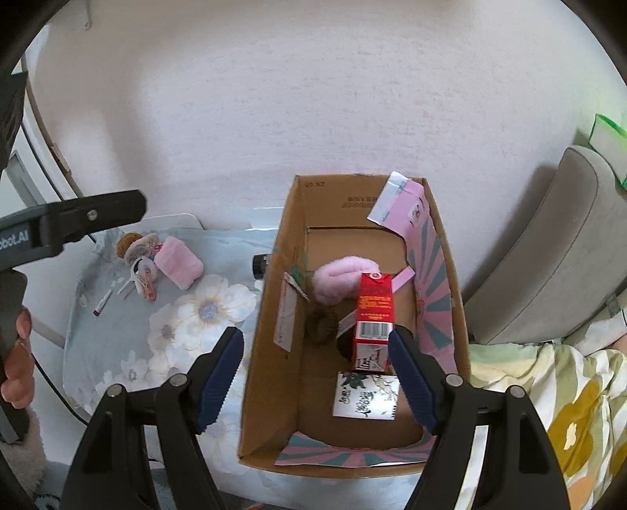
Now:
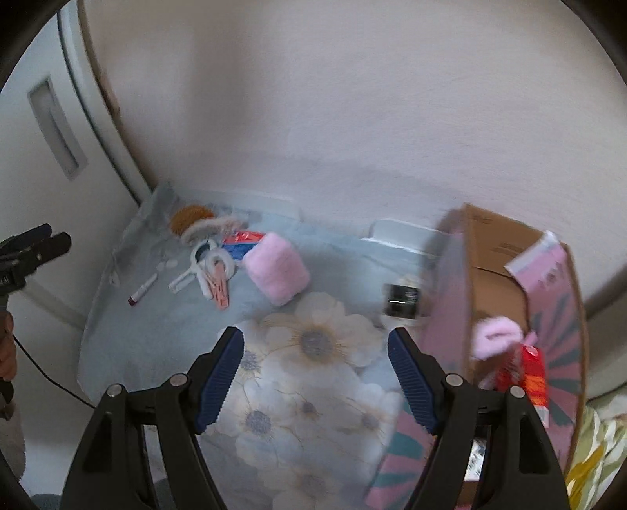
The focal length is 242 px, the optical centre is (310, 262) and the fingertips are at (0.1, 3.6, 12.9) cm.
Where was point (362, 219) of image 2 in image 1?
[239, 214]
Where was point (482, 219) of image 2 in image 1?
[316, 184]
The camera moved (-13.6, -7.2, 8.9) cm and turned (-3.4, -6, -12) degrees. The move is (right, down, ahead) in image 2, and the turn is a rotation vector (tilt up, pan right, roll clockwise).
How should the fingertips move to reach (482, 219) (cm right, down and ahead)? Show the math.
Match in image 1: (316, 184)
Lens distortion: too large to triangulate
Depth ≈ 22.9 cm
Right of the camera ≈ 20.1 cm
Down from the camera ≈ -5.0 cm
From the fingertips = (right, down, depth) − fingertips = (20.1, -5.0, 22.9) − (0.1, 3.6, 12.9) = (20.0, -8.6, 10.0) cm
Between the fingers? no
